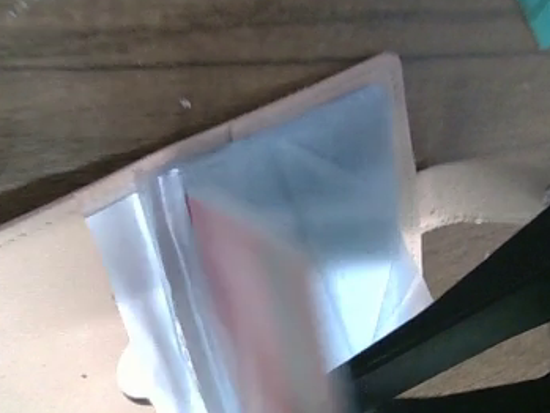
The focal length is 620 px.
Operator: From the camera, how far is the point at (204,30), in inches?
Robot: 5.9 in
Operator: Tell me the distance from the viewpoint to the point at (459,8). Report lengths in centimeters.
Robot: 19.5 cm
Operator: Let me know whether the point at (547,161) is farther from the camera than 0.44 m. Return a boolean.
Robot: False
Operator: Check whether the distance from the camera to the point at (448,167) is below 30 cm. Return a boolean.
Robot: True
